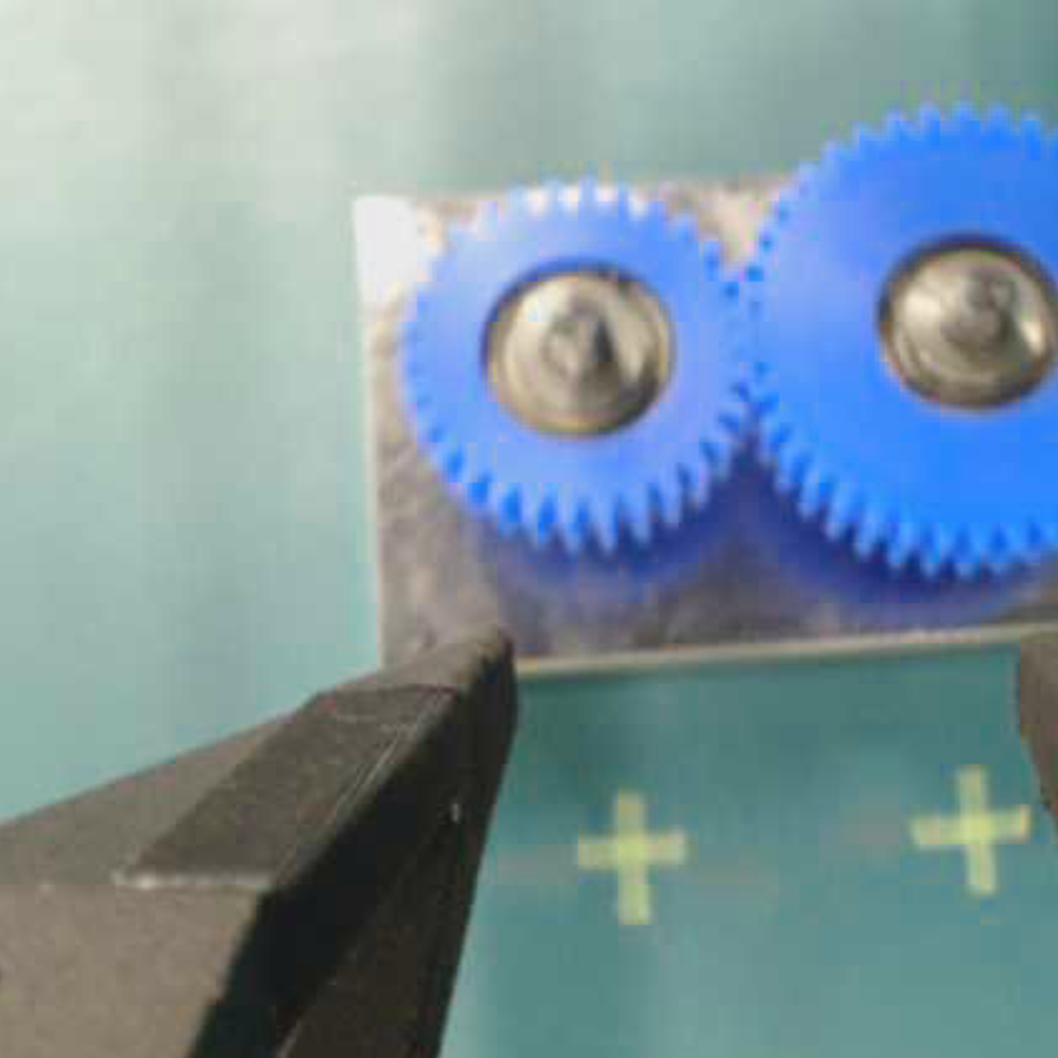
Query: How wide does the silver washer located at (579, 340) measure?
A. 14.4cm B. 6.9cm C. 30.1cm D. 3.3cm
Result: D. 3.3cm
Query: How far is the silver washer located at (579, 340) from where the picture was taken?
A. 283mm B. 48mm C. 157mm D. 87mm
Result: A. 283mm
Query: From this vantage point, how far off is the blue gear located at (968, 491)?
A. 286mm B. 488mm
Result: A. 286mm
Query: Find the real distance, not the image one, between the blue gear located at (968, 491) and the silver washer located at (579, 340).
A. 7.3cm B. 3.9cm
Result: A. 7.3cm
